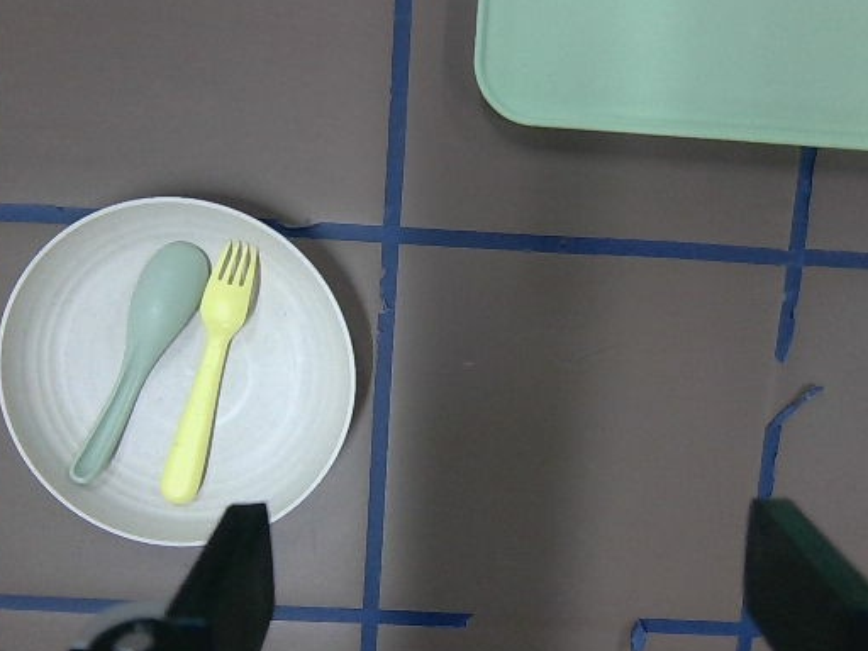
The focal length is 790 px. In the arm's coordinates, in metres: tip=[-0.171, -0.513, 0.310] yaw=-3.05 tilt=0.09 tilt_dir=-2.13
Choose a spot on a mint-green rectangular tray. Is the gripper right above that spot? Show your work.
Mint-green rectangular tray: pixel (768, 34)
Spot straight below the gripper: (451, 326)
Gap right in the image ≈ 0.180 m
Gap up in the image ≈ 0.161 m
Image right, in the arm's axes = (cos(yaw), sin(yaw)) = (cos(-3.05), sin(-3.05)) = (-0.996, -0.091)
Image up, in the arm's axes = (-sin(yaw), cos(yaw)) = (0.091, -0.996)
Move = gap right × image right + gap up × image up = 0.180 × (-0.996, -0.091) + 0.161 × (0.091, -0.996) = (-0.165, -0.177) m
Target = tip + move = (-0.171, -0.513) + (-0.165, -0.177) = (-0.336, -0.690) m
Distance to move = √((-0.165)² + (-0.177)²) = 0.242 m
Lined up (within 0.02 m)? 0.242 ≥ 0.02, so no
